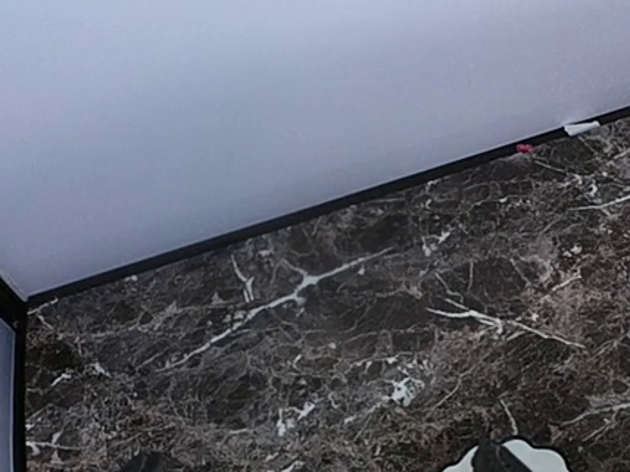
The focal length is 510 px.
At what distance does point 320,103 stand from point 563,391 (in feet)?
1.273

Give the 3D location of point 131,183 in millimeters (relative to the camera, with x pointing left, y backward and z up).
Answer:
(203, -532, 57)

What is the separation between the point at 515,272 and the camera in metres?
0.523

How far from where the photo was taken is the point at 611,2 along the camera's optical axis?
0.537 metres

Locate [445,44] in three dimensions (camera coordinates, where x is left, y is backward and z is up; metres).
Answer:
(-0.146, -0.524, 0.212)

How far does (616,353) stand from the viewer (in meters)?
0.442

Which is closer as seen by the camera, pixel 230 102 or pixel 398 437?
pixel 398 437

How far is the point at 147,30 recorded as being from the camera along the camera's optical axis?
417 mm

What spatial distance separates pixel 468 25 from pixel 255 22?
0.241 m

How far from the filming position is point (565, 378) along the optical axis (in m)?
0.437

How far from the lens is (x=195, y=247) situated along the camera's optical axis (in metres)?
0.604

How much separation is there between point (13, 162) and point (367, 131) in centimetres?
39.9

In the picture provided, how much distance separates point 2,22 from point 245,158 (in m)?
0.298

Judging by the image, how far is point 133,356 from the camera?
517mm

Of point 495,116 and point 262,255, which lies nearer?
point 262,255

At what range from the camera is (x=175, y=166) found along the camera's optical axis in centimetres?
53.6

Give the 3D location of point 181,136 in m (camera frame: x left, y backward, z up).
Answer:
(0.140, -0.510, 0.104)

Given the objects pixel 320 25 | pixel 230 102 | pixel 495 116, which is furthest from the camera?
pixel 495 116

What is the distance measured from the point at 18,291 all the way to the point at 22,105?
0.288 meters

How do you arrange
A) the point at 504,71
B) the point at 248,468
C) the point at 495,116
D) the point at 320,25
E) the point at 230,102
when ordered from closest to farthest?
1. the point at 248,468
2. the point at 320,25
3. the point at 230,102
4. the point at 504,71
5. the point at 495,116

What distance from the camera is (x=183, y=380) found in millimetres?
493

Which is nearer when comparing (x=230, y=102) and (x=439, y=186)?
(x=230, y=102)

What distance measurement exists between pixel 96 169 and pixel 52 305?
19.8 centimetres
